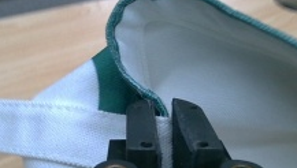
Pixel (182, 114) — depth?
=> Roughly 10.3 centimetres.
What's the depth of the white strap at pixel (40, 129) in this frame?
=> Roughly 11.7 centimetres.
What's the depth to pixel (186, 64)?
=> Roughly 15.8 centimetres.
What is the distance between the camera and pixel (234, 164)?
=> Roughly 7.4 centimetres.
